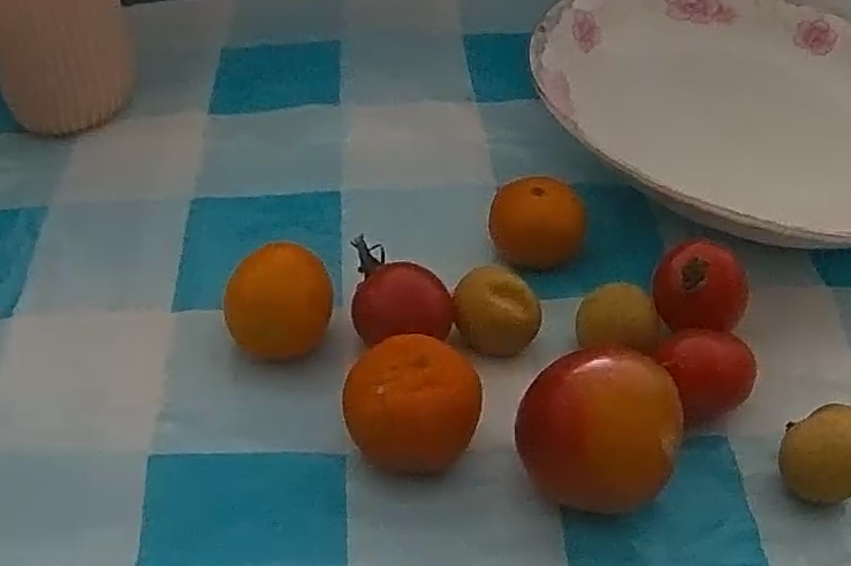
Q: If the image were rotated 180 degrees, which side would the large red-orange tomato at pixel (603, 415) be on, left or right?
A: left
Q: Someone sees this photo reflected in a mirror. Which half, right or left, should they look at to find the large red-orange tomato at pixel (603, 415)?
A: left
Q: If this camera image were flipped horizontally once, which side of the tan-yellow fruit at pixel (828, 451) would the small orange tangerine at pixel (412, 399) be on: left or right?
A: right
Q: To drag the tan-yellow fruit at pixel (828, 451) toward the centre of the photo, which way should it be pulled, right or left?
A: left
